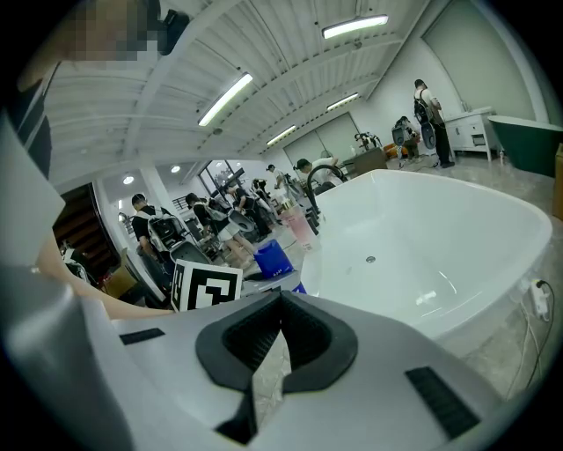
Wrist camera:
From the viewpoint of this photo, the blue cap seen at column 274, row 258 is 0.2 m away.
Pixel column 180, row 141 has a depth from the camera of 2.1 m.
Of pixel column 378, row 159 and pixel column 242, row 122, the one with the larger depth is pixel column 242, row 122.
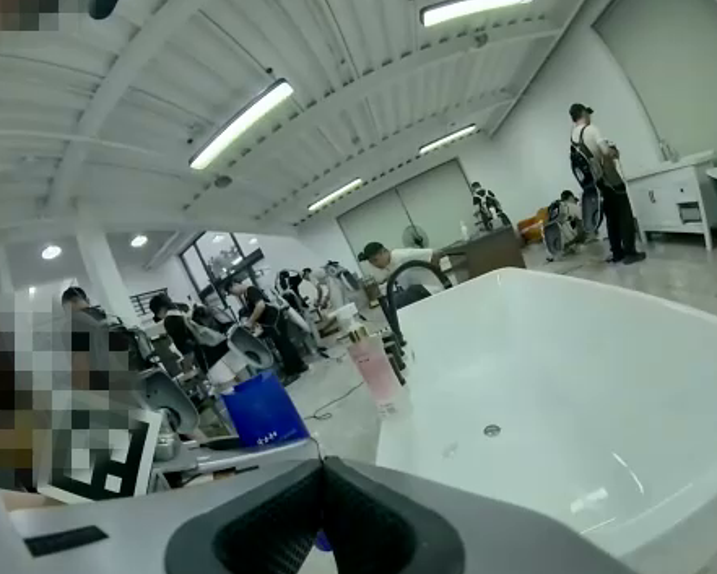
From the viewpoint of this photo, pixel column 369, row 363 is 0.4 m away.
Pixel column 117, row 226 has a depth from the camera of 2.0 m.
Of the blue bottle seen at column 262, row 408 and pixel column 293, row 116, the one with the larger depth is pixel column 293, row 116.
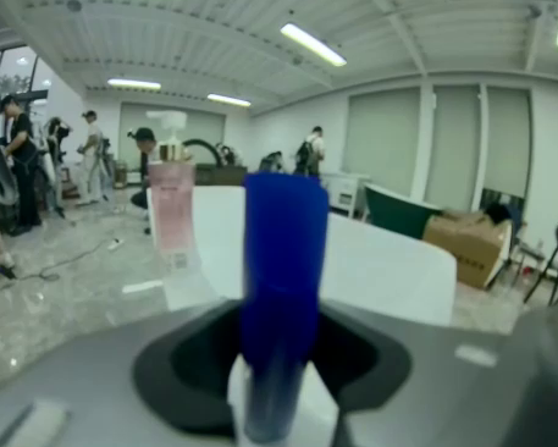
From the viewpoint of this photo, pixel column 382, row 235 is 0.6 m away.
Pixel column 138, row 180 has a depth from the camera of 4.3 m.
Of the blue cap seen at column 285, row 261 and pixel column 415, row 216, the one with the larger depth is pixel column 415, row 216.
